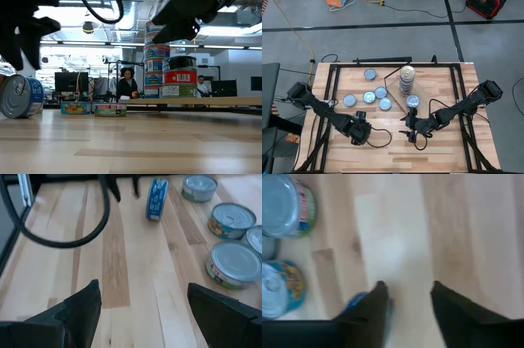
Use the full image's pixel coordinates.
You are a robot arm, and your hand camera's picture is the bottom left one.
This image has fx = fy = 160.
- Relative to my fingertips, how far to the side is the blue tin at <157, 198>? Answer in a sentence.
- The left-right offset of the blue tin at <157, 198> with respect to the end effector is 4.2 centimeters to the right.
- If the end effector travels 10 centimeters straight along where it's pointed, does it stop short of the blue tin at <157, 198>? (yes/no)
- Yes
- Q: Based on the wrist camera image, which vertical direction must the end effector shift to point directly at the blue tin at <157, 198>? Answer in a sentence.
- For pointing at the blue tin at <157, 198>, the required shift in the wrist image is up.
